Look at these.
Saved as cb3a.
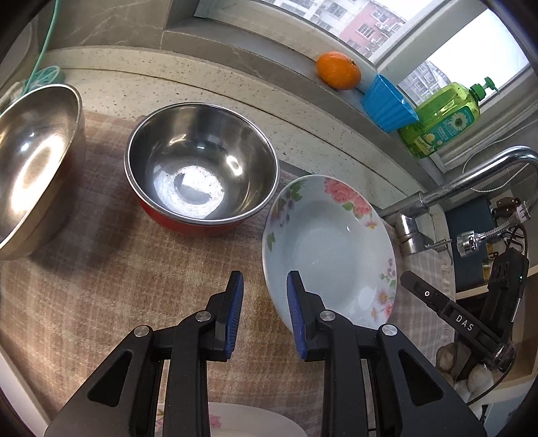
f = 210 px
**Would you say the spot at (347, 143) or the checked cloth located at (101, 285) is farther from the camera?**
The spot at (347, 143)

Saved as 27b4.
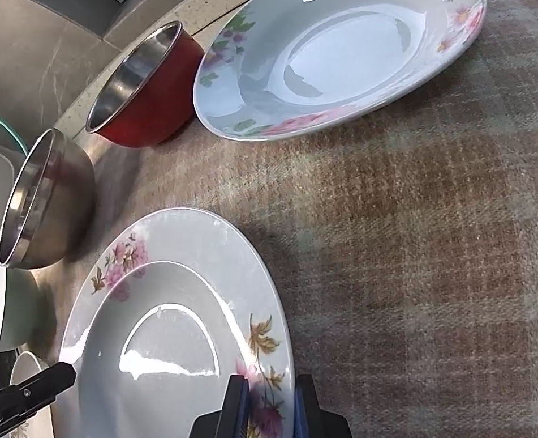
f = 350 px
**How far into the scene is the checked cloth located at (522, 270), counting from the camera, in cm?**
Roughly 10.4 centimetres

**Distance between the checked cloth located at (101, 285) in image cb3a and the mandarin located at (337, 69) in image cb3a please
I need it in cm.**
Roughly 37.9 centimetres

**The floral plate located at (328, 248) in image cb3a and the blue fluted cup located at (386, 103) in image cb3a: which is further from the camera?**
The blue fluted cup

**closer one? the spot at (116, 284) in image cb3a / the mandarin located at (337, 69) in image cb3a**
The spot at (116, 284) in image cb3a

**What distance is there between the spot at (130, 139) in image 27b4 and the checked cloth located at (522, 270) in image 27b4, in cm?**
Roughly 25.2 centimetres

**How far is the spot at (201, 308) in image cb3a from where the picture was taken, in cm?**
Roughly 14.3 centimetres

